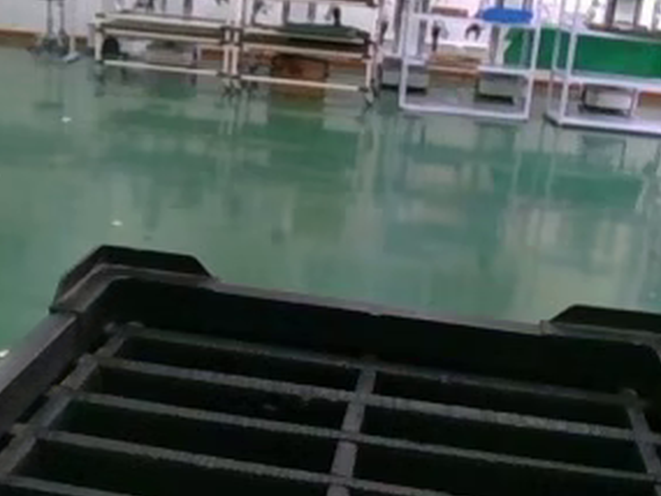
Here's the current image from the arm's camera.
camera range to the large matte black plastic crate near (344,476): 1.3 ft
range offset the point at (386,59) behind the point at (295,295): 17.9 ft
depth at the point at (335,473): 1.3 ft
farther target (the point at (344,235), the point at (267,156)): The point at (267,156)
